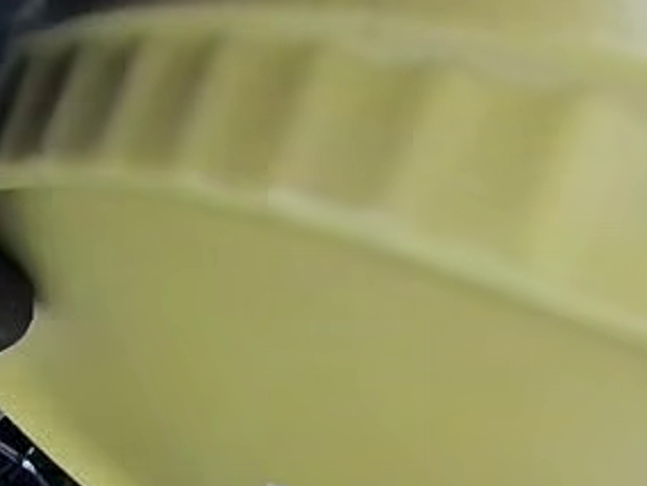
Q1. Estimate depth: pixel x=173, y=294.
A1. 13 cm

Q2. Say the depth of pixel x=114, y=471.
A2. 18 cm

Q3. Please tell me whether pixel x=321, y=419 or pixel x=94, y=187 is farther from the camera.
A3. pixel x=321, y=419

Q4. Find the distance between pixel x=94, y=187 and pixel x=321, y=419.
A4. 8 cm

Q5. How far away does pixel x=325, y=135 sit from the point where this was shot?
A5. 6 cm

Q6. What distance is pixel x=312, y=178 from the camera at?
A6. 6 cm

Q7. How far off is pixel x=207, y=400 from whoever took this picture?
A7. 15 cm

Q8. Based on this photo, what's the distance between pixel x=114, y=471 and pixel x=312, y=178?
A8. 15 cm

